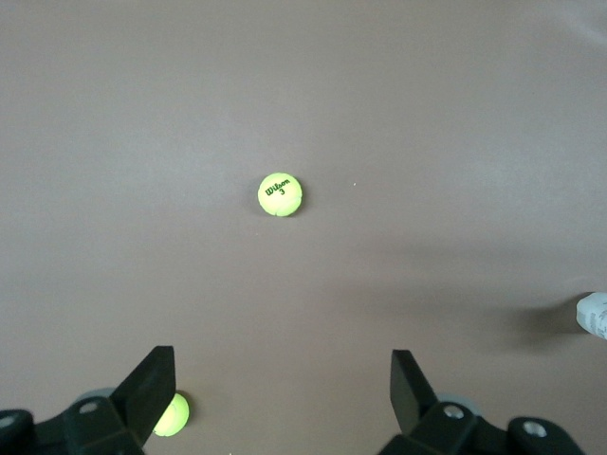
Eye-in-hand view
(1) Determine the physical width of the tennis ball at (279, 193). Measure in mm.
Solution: 67 mm
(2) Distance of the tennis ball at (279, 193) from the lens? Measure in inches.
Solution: I'd estimate 22 in.
